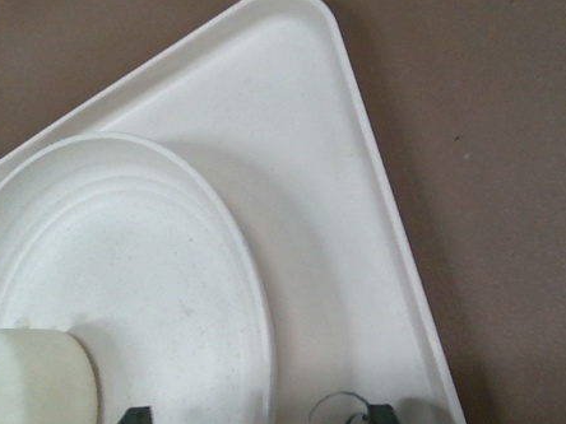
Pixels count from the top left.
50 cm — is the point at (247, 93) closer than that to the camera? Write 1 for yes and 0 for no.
1
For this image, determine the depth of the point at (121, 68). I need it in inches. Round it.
10 in
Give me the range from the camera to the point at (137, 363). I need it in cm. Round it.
20 cm
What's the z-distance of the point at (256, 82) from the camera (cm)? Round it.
21 cm
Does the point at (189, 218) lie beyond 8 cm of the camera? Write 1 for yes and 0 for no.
1
